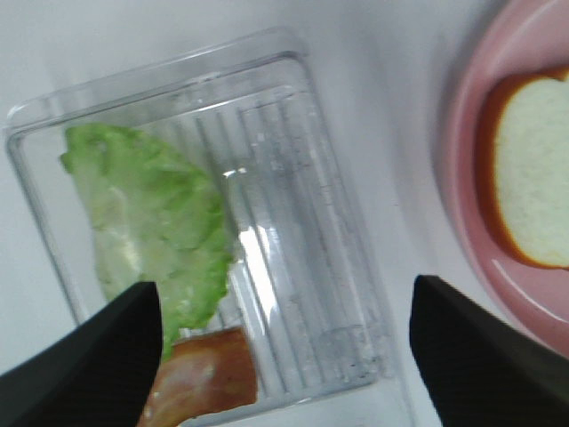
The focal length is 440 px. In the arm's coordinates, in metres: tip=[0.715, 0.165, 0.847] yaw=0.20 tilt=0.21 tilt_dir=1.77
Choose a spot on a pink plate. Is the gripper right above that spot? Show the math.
Pink plate: pixel (526, 39)
Going straight down, the gripper lands at: (278, 219)
Offset right in the picture ≈ 0.118 m
Offset up in the picture ≈ 0.092 m
Picture right, in the arm's axes = (cos(yaw), sin(yaw)) = (cos(0.20), sin(0.20)) = (0.980, 0.199)
Picture up, in the arm's axes = (-sin(yaw), cos(yaw)) = (-0.199, 0.980)
Move = offset right × picture right + offset up × picture up = 0.118 × (0.980, 0.199) + 0.092 × (-0.199, 0.980) = (0.097, 0.114) m
New position = tip + move = (0.715, 0.165) + (0.097, 0.114) = (0.812, 0.279) m
Distance to move = √(0.097² + 0.114²) = 0.150 m
Lined up (within 0.02 m)? 0.150 ≥ 0.02, so no
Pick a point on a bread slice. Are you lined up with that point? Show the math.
Bread slice: pixel (522, 129)
Going straight down, the gripper lands at: (278, 219)
Offset right in the picture ≈ 0.112 m
Offset up in the picture ≈ 0.050 m
Picture right, in the arm's axes = (cos(yaw), sin(yaw)) = (cos(0.20), sin(0.20)) = (0.980, 0.199)
Picture up, in the arm's axes = (-sin(yaw), cos(yaw)) = (-0.199, 0.980)
Move = offset right × picture right + offset up × picture up = 0.112 × (0.980, 0.199) + 0.050 × (-0.199, 0.980) = (0.100, 0.071) m
New position = tip + move = (0.715, 0.165) + (0.100, 0.071) = (0.815, 0.236) m
Distance to move = √(0.100² + 0.071²) = 0.123 m
Lined up (within 0.02 m)? 0.123 ≥ 0.02, so no
